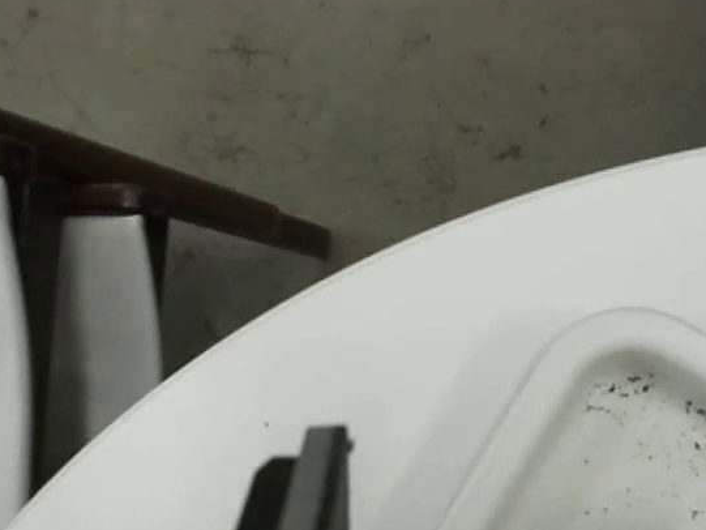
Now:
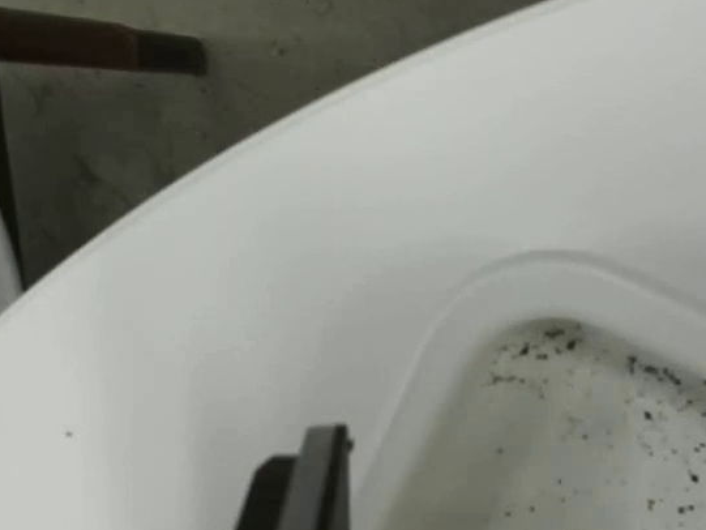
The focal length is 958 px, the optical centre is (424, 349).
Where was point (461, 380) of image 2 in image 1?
[569, 399]
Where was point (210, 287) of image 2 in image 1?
[392, 332]
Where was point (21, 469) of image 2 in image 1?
[226, 452]
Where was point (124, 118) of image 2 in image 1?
[250, 285]
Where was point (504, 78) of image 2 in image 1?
[618, 212]
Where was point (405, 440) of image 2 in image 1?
[526, 432]
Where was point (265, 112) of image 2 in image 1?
hidden
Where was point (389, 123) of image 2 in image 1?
[536, 233]
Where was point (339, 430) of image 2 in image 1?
on the gripper
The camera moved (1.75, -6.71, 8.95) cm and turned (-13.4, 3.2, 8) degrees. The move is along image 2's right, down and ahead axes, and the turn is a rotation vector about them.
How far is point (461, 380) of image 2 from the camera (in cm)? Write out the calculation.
Match in image 1: (569, 399)
Lens distortion: small
Without the rotation = (569, 399) rotated by (13.4, -3.2, -8) degrees = (506, 157)
Parallax in y = 157 − 380 = -223 px
Pixels from centre = 157 − 349 = -192 px
Depth = (focal length × move down − pixels from centre × move ahead) / parallax = (958 × (-6.71) − (-192) × 8.95) / (-223) = (-6428.18 − (-1718.4)) / (-223) = -4709.78 / (-223) = 21.1 cm
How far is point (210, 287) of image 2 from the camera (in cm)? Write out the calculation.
Match in image 1: (392, 332)
Lens distortion: small
Without the rotation = (392, 332) rotated by (13.4, -3.2, -8) degrees = (318, 112)
Parallax in y = 112 − 287 = -175 px
Pixels from centre = 112 − 349 = -237 px
Depth = (focal length × move down − pixels from centre × move ahead) / parallax = (958 × (-6.71) − (-237) × 8.95) / (-175) = (-6428.18 − (-2121.15)) / (-175) = -4307.03 / (-175) = 24.6 cm
